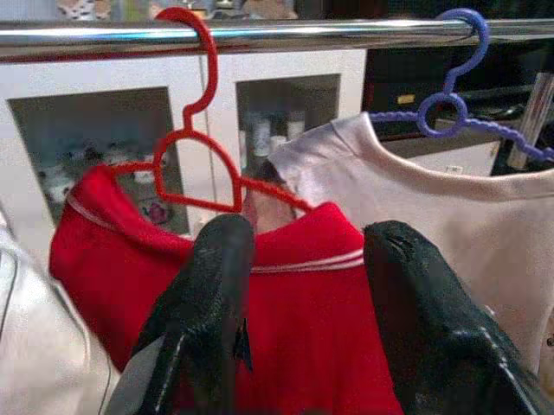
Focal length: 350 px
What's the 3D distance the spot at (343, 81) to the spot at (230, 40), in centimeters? I get 58.9 cm.
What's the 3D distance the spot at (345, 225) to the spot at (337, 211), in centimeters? I get 1.1 cm.
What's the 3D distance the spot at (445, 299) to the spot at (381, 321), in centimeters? I get 2.6 cm.
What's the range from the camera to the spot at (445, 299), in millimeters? Close to 64 mm.
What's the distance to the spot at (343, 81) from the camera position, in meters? Around 0.758 m.
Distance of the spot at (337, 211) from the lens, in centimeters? The camera is 22.2 cm from the spot at (337, 211).
